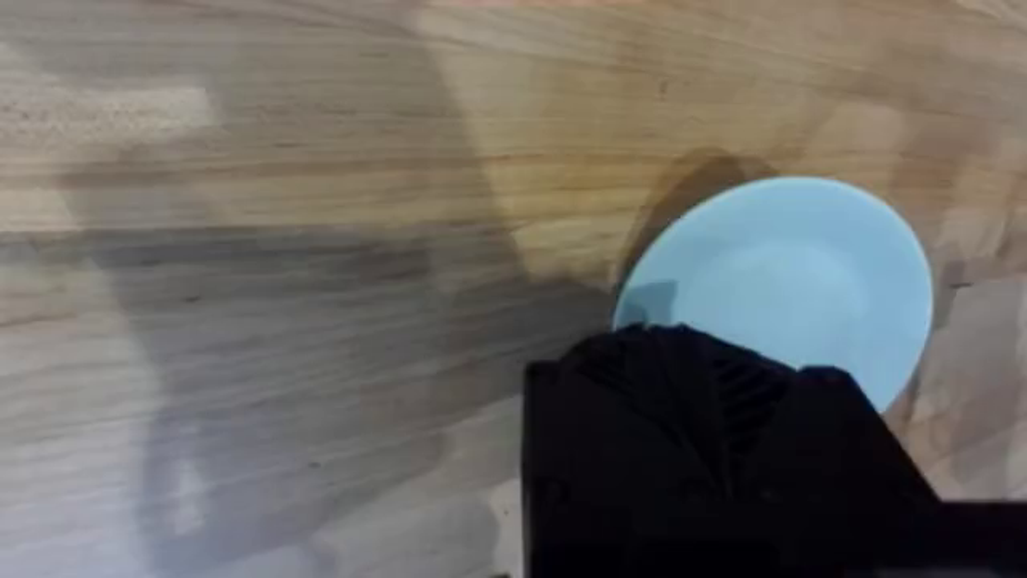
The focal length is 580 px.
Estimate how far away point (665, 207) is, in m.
0.201
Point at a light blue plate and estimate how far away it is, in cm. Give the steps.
Pixel: (787, 267)
Opposite edges: (661, 233), (931, 318)
Size in the image = sqrt((931 - 661)**2 + (318 - 233)**2) = 283 px
True size ~ 10.4 cm
Distance from the camera = focal length * true size / size in the image = 580 * 10.4 / 283 = 21.3 cm
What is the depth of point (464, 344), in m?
0.176
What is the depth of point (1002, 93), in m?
0.301
